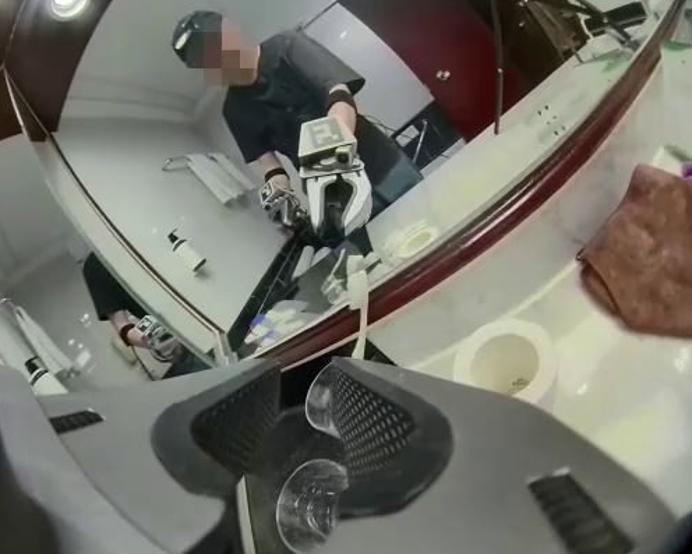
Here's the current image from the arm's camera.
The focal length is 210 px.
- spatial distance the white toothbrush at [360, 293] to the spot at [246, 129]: 31.9 in.
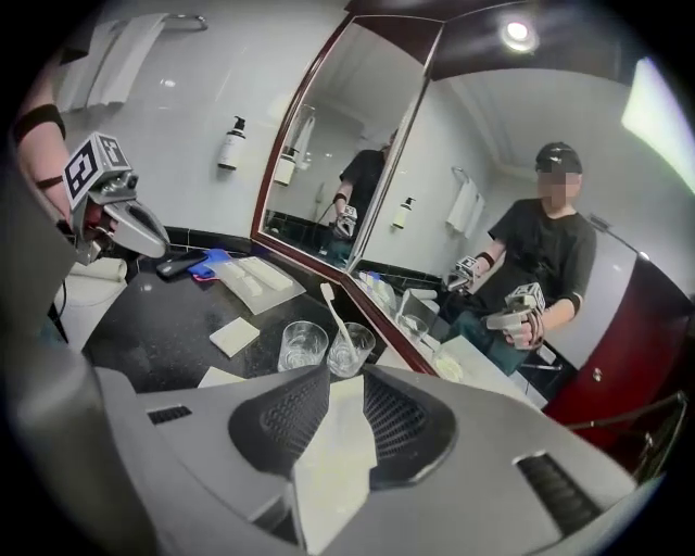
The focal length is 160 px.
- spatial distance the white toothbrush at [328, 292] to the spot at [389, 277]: 32.2 in.
